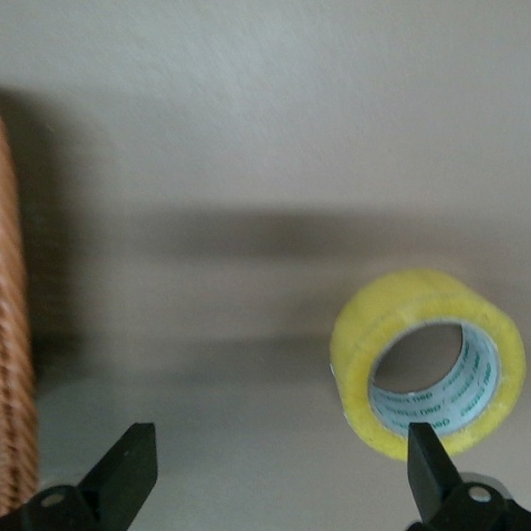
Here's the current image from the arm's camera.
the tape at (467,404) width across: 10.8cm
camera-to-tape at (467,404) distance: 26.7cm
